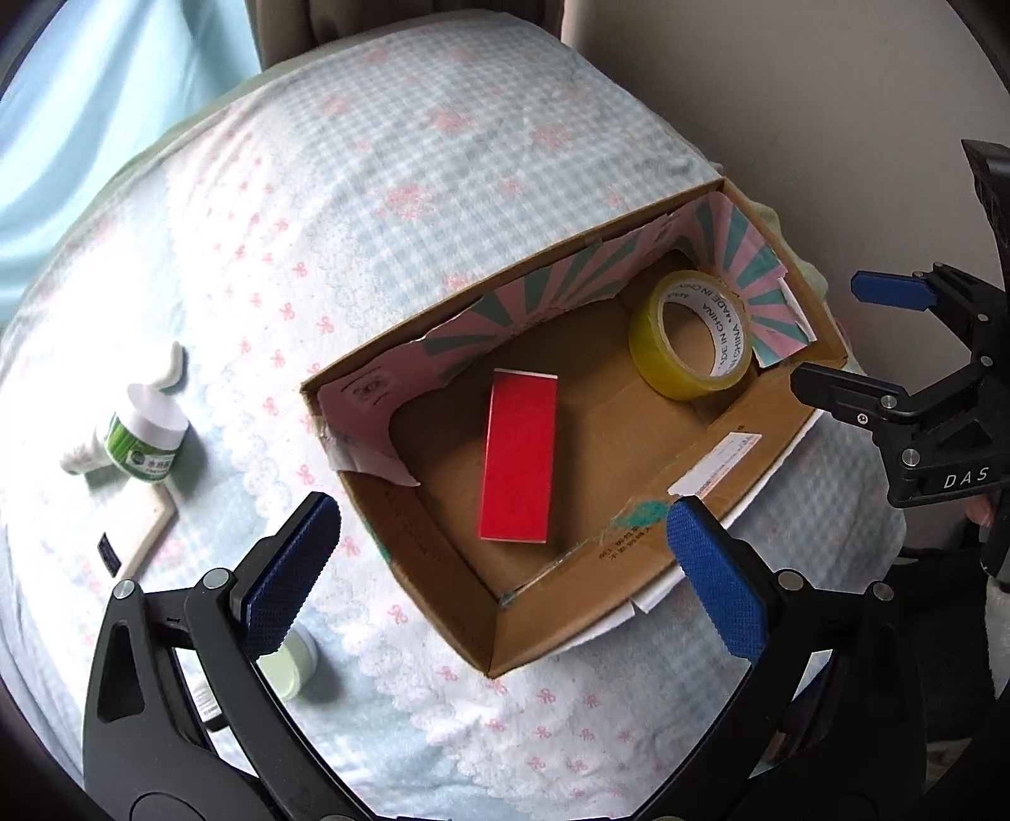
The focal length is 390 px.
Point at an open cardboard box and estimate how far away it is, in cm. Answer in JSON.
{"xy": [631, 587], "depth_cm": 16.3}
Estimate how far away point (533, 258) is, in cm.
19.6
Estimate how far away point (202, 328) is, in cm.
26.7
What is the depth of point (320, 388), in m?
0.176
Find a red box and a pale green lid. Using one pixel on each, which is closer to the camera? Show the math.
Red box: pixel (518, 455), depth ≈ 22.7 cm
Pale green lid: pixel (287, 663), depth ≈ 18.6 cm
Comparison: 18.6 < 22.7
Closer to the camera: pale green lid
